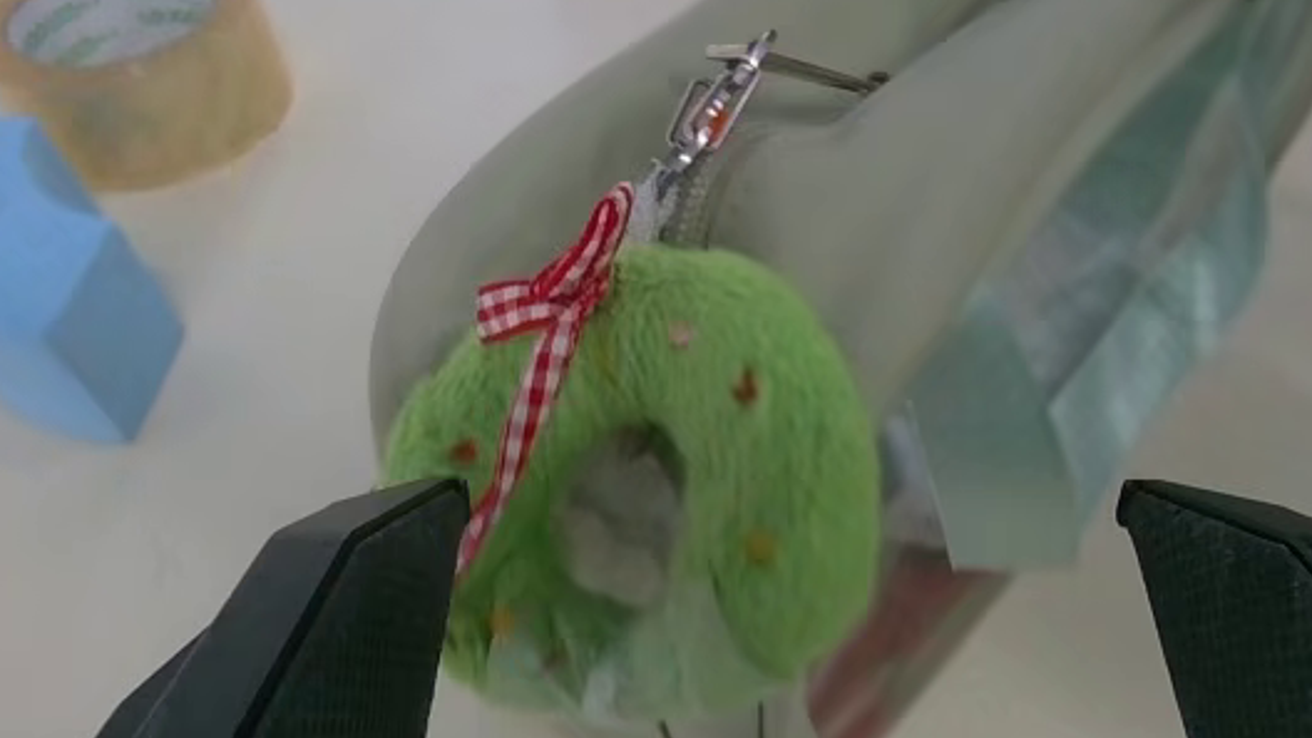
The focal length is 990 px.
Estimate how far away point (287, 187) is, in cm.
36.9
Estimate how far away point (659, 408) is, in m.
0.121
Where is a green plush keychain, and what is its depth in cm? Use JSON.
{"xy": [667, 383], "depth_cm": 12.0}
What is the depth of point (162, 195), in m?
0.368
